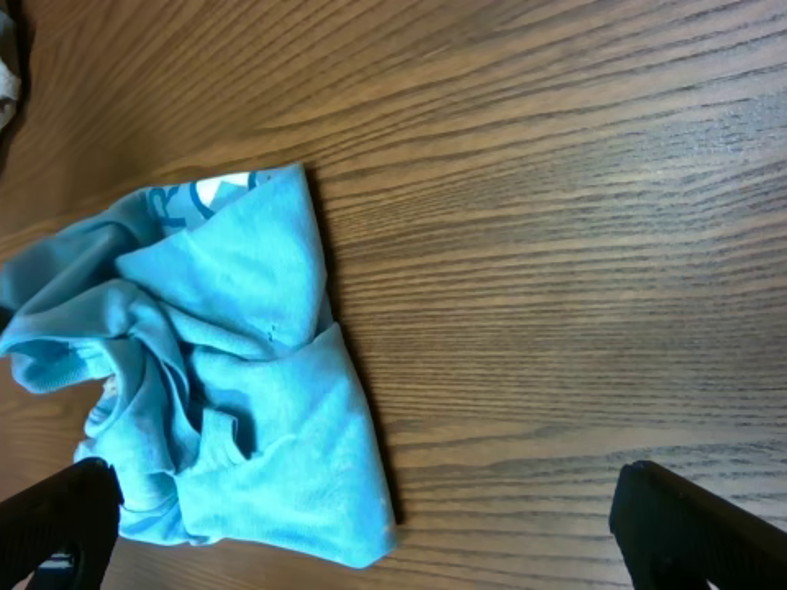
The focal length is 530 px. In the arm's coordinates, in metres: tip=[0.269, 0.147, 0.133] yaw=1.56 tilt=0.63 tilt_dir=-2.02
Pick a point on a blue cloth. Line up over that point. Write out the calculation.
Blue cloth: pixel (168, 295)
Going straight down, the gripper lands at: (565, 329)
Gap right in the image ≈ -0.208 m
Gap up in the image ≈ -0.003 m
Image right, in the arm's axes = (cos(yaw), sin(yaw)) = (cos(1.56), sin(1.56)) = (0.011, 1.000)
Image up, in the arm's axes = (-sin(yaw), cos(yaw)) = (-1.000, 0.011)
Move = gap right × image right + gap up × image up = -0.208 × (0.011, 1.000) + (-0.003) × (-1.000, 0.011) = (0.001, -0.208) m
Target = tip + move = (0.269, 0.147) + (0.001, -0.208) = (0.270, -0.061) m
Length of the move = √(0.001² + (-0.208)²) = 0.208 m
Already lined up (within 0.02 m)? 0.208 ≥ 0.02, so no
